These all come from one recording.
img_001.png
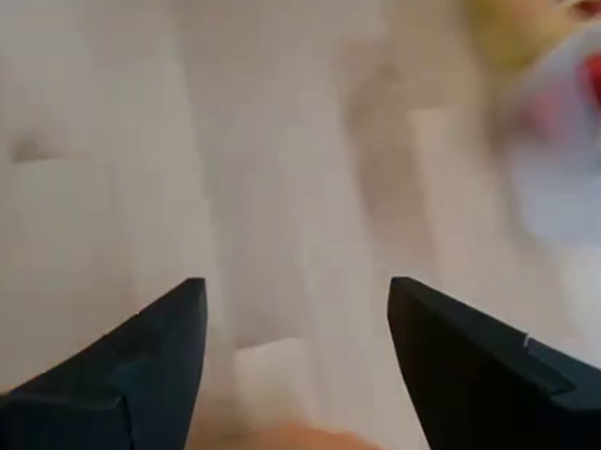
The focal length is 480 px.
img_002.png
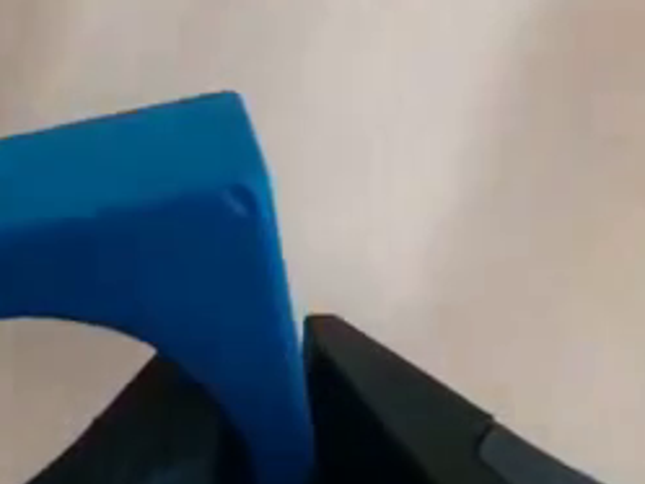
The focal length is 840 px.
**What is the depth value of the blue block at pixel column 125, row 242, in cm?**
Around 7.3 cm.

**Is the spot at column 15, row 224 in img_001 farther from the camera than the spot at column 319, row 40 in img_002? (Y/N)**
Y.

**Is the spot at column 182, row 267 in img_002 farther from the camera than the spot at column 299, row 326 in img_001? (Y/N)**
N.

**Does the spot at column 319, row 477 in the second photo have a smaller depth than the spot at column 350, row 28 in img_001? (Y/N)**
Y.

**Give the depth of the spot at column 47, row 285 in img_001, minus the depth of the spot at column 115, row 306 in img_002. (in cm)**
14.9 cm.

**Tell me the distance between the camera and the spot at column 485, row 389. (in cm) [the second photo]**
Around 18.7 cm.

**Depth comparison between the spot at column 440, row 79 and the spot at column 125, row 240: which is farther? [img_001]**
The spot at column 440, row 79.

